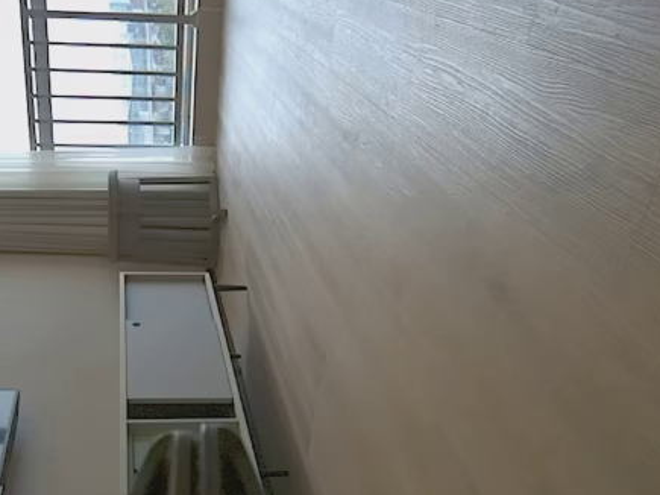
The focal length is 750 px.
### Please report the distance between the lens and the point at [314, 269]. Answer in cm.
195.4 centimeters

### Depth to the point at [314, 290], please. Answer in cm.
195.3 centimeters

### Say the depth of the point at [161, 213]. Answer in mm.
3530 millimeters

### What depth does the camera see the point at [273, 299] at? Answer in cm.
243.7 centimeters

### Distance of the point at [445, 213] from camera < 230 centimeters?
Yes

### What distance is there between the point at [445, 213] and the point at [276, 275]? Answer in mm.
1242 millimeters

